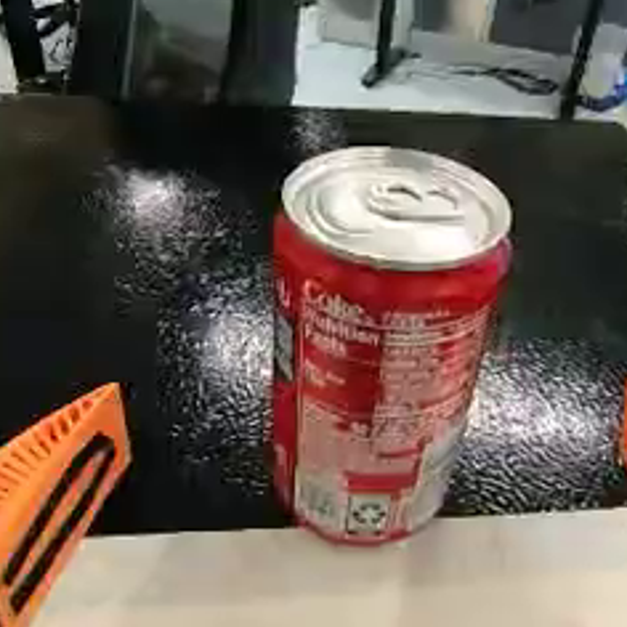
The red can: how wide? Use centimeters.
5.2
Roughly how long would you say the red can is? Use centimeters.
11.1
